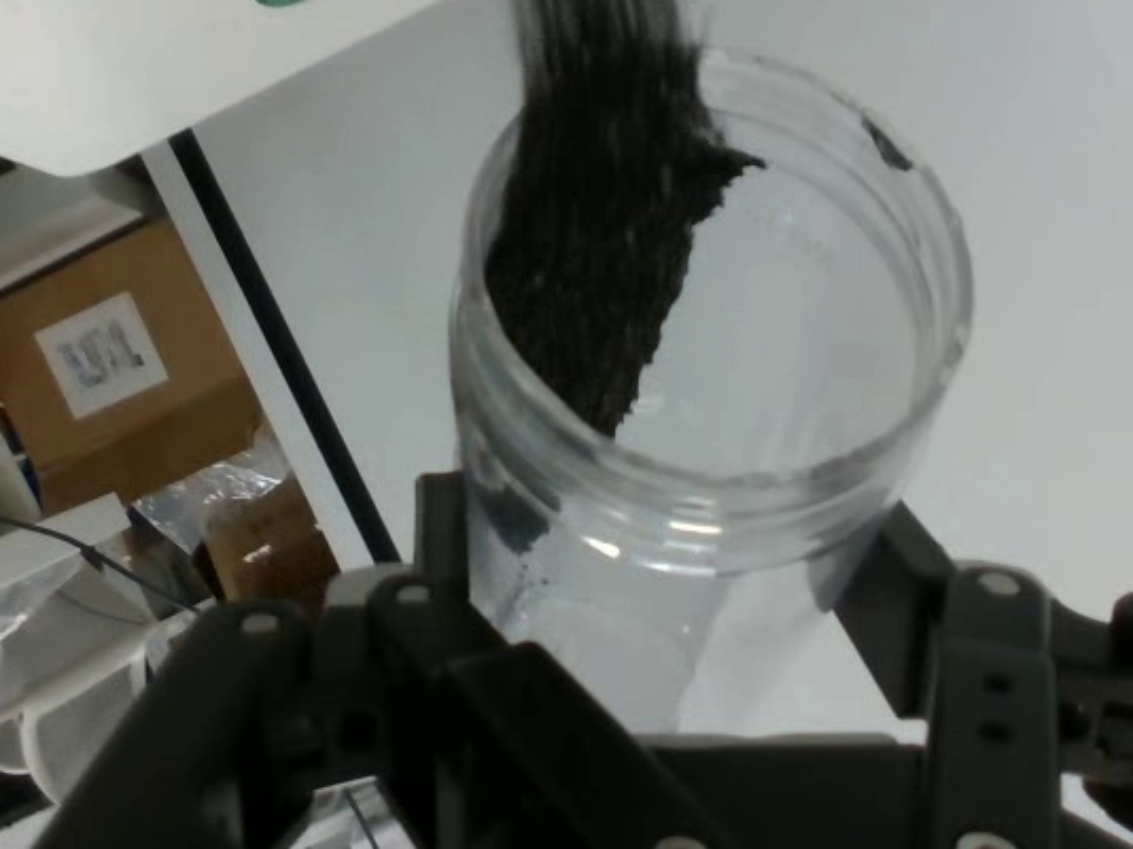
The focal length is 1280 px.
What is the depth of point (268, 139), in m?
1.066
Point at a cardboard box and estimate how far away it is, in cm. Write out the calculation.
Location: (94, 357)
Opposite edges: (62, 269), (166, 482)
Size in pixels = √((166 − 62)² + (482 − 269)²) = 237 px
Real size ≈ 23.3 cm
Depth = focal length × real size / size in pixels = 1280 × 23.3 / 237 = 125.8 cm
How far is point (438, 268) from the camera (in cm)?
105.0
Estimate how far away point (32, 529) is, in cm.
95.6
